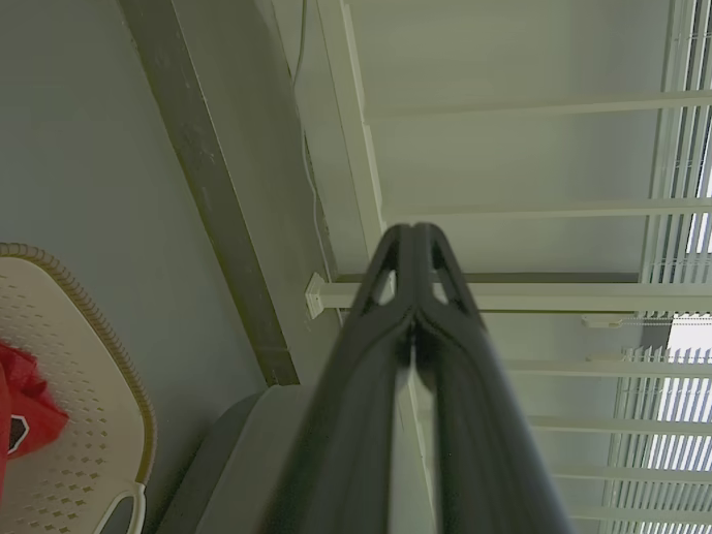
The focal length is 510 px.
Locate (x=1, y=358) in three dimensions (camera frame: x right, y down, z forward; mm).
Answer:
(-306, 79, 462)

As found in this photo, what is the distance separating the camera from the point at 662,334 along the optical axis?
1.009 meters

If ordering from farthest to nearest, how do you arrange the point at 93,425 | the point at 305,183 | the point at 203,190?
1. the point at 305,183
2. the point at 203,190
3. the point at 93,425

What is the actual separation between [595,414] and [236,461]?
860 millimetres

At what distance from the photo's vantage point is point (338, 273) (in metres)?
1.273

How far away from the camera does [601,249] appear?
1027 mm

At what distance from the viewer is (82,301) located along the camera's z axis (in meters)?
0.428

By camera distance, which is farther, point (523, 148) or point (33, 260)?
point (523, 148)

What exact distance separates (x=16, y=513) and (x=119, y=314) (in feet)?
0.787

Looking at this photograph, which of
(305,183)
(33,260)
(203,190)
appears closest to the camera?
(33,260)

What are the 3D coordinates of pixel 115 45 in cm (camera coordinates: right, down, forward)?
(-30.5, -28.0, 62.8)

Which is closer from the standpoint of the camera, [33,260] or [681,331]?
[33,260]

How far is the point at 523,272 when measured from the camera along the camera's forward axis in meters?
1.113

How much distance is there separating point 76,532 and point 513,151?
2.909 feet

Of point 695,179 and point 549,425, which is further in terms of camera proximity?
point 549,425

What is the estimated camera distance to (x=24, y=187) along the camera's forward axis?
524 millimetres

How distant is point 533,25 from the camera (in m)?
0.849

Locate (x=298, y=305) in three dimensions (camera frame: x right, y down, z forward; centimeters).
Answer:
(-11.3, 7.3, 102.2)

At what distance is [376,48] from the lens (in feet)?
3.105

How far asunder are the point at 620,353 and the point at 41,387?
1.032m

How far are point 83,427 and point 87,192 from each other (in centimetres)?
26.0

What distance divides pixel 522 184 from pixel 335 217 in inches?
17.06

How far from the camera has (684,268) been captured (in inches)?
38.07
